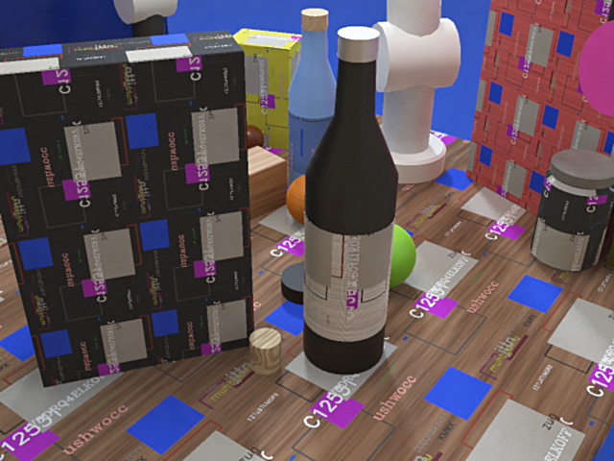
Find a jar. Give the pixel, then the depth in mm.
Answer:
(574,210), 754 mm

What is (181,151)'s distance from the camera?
56.5cm

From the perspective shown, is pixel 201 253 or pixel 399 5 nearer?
pixel 201 253

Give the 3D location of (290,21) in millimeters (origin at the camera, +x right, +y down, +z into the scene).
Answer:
(-109, -1358, 4746)

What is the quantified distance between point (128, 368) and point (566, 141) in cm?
53.6

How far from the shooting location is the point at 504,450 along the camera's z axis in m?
0.59

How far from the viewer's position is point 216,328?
66.7cm

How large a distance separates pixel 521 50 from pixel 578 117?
106mm

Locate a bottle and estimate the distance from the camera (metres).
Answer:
(349, 220), 0.572 metres

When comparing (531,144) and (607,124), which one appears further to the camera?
(531,144)

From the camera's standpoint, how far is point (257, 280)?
780mm

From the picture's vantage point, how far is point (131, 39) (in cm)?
55.7

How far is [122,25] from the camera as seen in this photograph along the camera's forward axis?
128.5 cm

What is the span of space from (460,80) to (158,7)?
2973 millimetres

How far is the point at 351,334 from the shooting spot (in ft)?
2.08

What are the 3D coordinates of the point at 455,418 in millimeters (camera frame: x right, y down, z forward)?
(126, 159, 618)

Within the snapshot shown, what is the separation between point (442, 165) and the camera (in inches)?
38.47

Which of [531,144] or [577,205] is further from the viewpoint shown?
[531,144]

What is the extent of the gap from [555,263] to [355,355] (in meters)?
0.28
